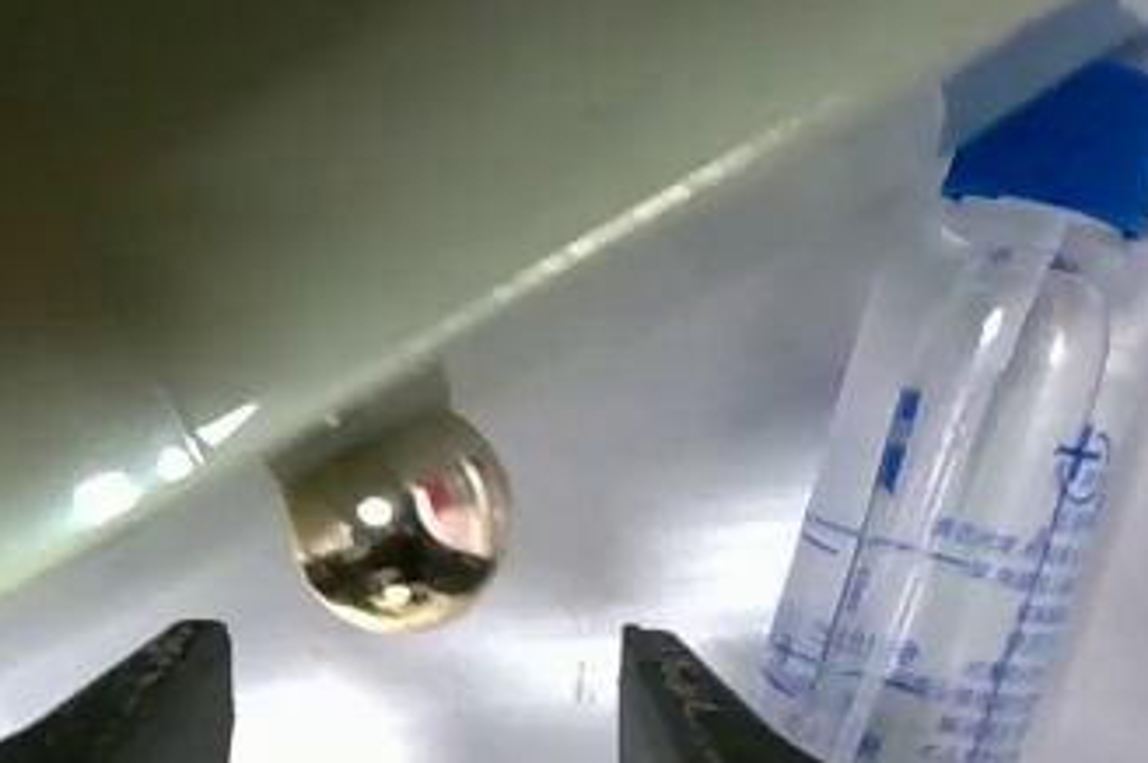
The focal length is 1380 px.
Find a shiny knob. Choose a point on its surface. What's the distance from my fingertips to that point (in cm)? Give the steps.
Where the fingertips would meet: pixel (417, 661), depth: about 14.9 cm
Shiny knob: pixel (404, 512), depth: about 13.2 cm
Forward = object depth - fingertip depth = 13.2 - 14.9 = -1.7 cm
Right of the fingertips: about -0.1 cm
Down from the fingertips: about -1.6 cm
Distance = sqrt(forward^2 + right^2 + down^2) = sqrt((-1.7)^2 + (-0.1)^2 + (-1.6)^2) = 2.3 cm
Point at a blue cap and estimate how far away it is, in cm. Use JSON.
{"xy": [1090, 145], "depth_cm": 14.0}
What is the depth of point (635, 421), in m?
0.187
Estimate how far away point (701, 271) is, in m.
0.180
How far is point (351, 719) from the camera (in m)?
0.205
